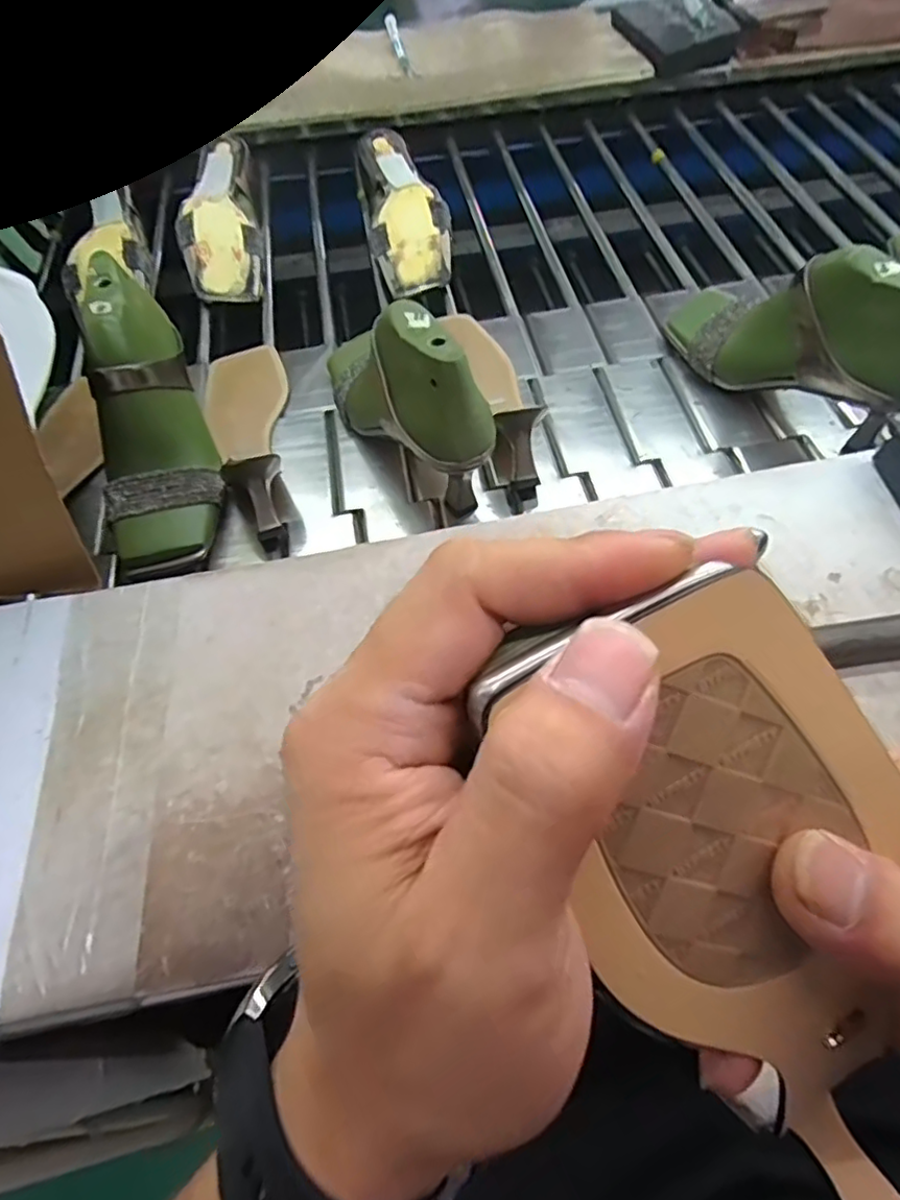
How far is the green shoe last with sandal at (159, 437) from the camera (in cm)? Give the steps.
Edges: (106, 253), (151, 580)
Real size ≈ 25.9 cm
Size in pixels = √((151 − 106)² + (580 − 253)²) = 330 px
Focal length ≈ 640 px
Depth = focal length × real size / size in pixels = 640 × 25.9 / 330 = 50.2 cm
